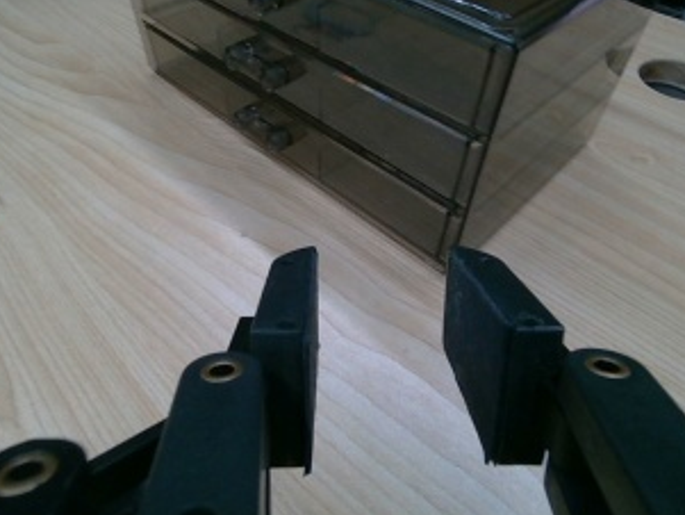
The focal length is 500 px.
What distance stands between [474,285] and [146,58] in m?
0.32

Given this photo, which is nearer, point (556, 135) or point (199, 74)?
point (556, 135)

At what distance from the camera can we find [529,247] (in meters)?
0.23

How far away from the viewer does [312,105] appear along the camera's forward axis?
0.22 meters

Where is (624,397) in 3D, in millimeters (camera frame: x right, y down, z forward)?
(36, 18, 62)

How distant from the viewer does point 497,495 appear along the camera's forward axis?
161mm

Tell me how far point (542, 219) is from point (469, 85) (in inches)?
4.06

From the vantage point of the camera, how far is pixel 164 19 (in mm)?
268

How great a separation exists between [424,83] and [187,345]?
0.431ft

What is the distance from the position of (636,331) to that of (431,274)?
85 mm

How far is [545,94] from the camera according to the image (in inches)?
6.99

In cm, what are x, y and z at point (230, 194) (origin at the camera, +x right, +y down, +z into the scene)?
(-5.5, -3.1, 24.5)

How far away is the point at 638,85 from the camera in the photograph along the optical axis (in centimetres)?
31.7

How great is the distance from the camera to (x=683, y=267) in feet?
0.72

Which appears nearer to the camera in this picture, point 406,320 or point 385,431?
point 385,431

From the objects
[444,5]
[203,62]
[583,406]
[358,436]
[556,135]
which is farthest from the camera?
[203,62]

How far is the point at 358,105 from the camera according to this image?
19.8 cm

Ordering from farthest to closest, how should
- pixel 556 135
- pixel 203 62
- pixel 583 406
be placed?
1. pixel 203 62
2. pixel 556 135
3. pixel 583 406

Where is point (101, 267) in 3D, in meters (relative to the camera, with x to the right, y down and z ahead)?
(-0.106, 0.004, 0.216)

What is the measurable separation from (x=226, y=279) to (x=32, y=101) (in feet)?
0.62

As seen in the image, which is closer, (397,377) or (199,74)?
(397,377)

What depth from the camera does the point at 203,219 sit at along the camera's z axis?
9.21 inches

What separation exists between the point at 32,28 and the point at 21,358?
0.28 metres
